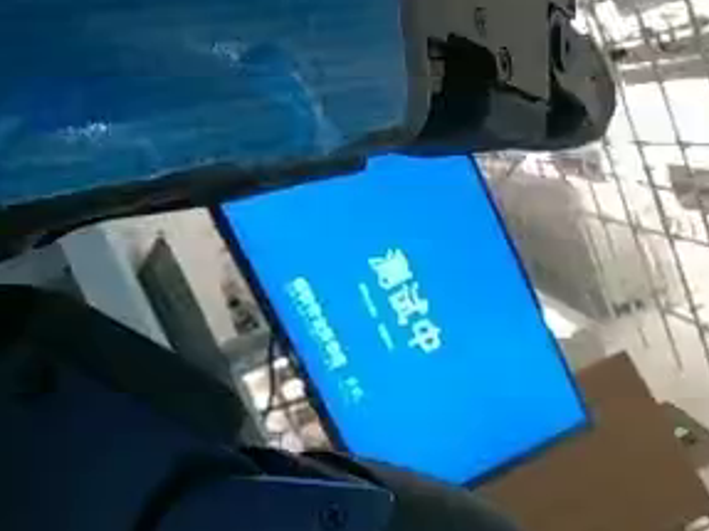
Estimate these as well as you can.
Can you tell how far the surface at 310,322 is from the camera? 129 cm
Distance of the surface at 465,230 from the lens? 130 cm
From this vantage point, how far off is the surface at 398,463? 132 cm
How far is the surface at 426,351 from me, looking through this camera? 131 cm
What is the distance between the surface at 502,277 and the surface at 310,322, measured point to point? 27 cm
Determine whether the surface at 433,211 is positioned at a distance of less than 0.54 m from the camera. No
